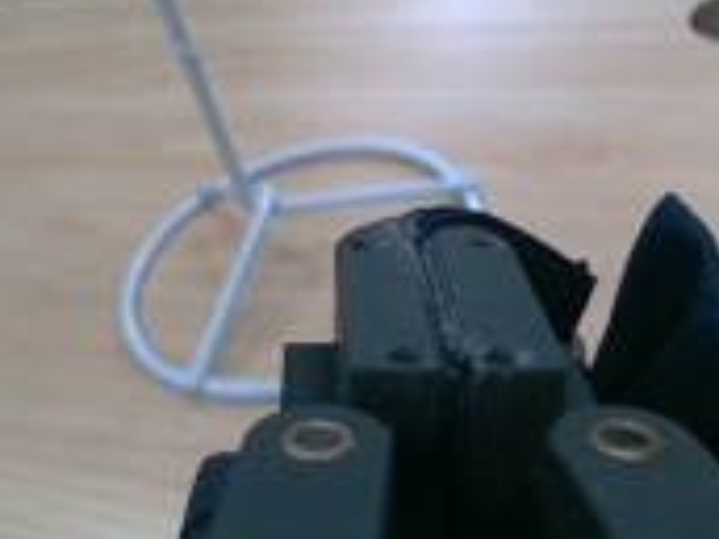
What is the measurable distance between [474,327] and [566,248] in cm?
22.4

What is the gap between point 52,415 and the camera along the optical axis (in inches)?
11.92

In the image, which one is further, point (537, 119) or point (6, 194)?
point (6, 194)

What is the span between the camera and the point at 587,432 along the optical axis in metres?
0.074

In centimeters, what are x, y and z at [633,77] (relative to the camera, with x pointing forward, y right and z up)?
(36.9, 11.1, 7.8)

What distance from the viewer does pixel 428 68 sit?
0.416m

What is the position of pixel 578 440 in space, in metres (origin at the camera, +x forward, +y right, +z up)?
(0.073, 0.018, -0.014)

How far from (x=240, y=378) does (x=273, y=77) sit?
0.668ft

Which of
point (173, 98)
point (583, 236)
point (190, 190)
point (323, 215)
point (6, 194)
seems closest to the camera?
point (583, 236)

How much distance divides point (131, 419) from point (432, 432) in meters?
0.227

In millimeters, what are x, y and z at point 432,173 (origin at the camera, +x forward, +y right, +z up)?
(348, 28, 37)

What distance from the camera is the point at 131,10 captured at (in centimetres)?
57.9

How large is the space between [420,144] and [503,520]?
0.296 meters

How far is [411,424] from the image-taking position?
0.082 m

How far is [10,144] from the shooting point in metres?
0.473

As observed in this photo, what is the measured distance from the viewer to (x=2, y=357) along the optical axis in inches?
13.18

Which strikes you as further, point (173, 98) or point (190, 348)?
point (173, 98)

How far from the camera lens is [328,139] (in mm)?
390

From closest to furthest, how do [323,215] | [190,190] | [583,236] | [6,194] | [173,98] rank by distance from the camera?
[583,236] < [323,215] < [190,190] < [6,194] < [173,98]

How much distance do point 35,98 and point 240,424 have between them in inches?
12.18

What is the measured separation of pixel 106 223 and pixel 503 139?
0.559 feet

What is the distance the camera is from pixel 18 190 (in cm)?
42.9

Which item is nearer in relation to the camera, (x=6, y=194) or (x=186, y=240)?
(x=186, y=240)
